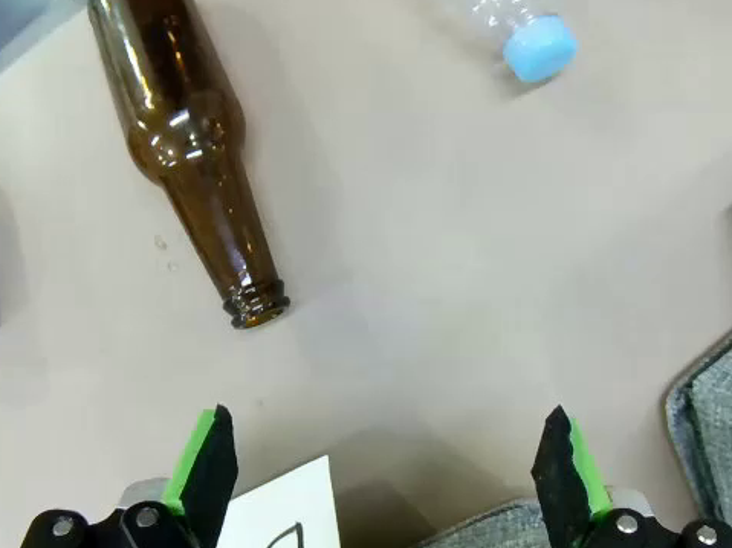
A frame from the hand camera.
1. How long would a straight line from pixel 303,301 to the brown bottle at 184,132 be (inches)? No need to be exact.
~4 in
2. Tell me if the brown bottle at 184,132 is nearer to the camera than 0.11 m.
no
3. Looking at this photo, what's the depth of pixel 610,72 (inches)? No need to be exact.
~10 in
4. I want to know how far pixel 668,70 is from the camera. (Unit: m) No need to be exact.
~0.24 m
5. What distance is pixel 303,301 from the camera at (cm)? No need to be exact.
~25 cm
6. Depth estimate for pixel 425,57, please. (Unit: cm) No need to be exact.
~25 cm
